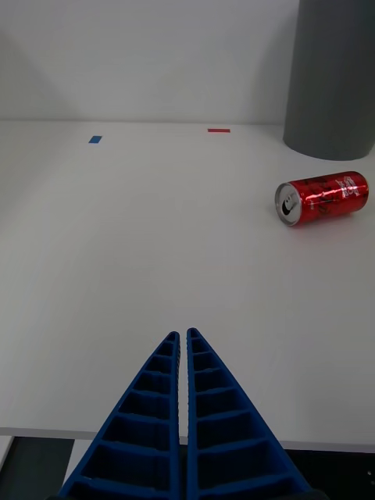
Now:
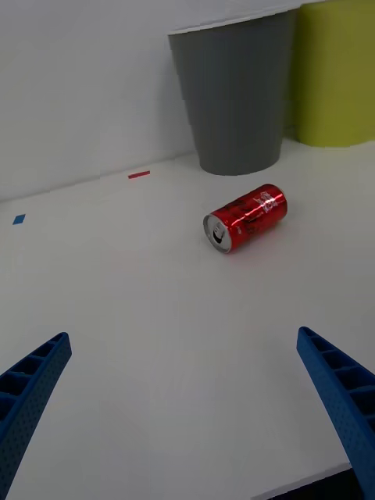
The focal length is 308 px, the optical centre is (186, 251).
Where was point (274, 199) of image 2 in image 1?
[357, 187]
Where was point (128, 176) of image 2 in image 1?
[208, 130]
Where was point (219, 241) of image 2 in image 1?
[287, 212]
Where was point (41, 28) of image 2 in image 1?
out of view
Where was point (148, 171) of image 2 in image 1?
[229, 130]
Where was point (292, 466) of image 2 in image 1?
[307, 424]
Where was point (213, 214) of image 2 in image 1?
[291, 183]
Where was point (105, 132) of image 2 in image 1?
[199, 78]
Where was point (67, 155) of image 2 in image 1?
[157, 91]
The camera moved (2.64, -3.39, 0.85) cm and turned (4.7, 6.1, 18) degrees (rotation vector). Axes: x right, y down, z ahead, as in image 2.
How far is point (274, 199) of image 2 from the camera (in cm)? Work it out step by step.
In image 1: (357, 187)
Lens distortion: small
Without the rotation = (357, 187) rotated by (-4.7, -6.1, -18) degrees = (292, 174)
Parallax in y = 174 - 199 = -25 px
Pixels from centre = 174 - 251 = -77 px
Depth = (focal length · move down - pixels from centre · move ahead) / parallax = (308 · (-3.39) - (-77) · 0.85) / (-25) = (-1044.12 - (-65.45)) / (-25) = -978.67 / (-25) = 39.1 cm
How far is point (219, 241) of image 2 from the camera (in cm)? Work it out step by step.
In image 1: (287, 212)
Lens distortion: small
Without the rotation = (287, 212) rotated by (-4.7, -6.1, -18) degrees = (239, 215)
Parallax in y = 215 - 241 = -26 px
Pixels from centre = 215 - 251 = -36 px
Depth = (focal length · move down - pixels from centre · move ahead) / parallax = (308 · (-3.39) - (-36) · 0.85) / (-26) = (-1044.12 - (-30.6)) / (-26) = -1013.52 / (-26) = 39.0 cm
